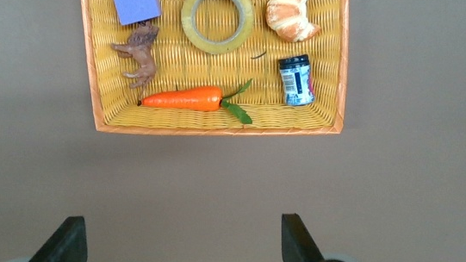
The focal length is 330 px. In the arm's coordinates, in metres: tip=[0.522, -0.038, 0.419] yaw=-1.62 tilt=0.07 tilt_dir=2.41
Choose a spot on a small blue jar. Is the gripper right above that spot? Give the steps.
Small blue jar: at (297, 80)
Where the gripper would land: (208, 94)
Gap right in the picture ≈ 0.141 m
Gap up in the picture ≈ 0.024 m
Picture right, in the arm's axes = (cos(yaw), sin(yaw)) = (cos(-1.62), sin(-1.62)) = (-0.049, -0.999)
Picture up, in the arm's axes = (-sin(yaw), cos(yaw)) = (0.999, -0.049)
Move = gap right × picture right + gap up × picture up = 0.141 × (-0.049, -0.999) + 0.024 × (0.999, -0.049) = (0.017, -0.142) m
Goal = tip + move = (0.522, -0.038) + (0.017, -0.142) = (0.539, -0.180) m
Length of the move = √(0.017² + (-0.142)²) = 0.143 m
Lined up (within 0.02 m)? 0.143 ≥ 0.02, so no
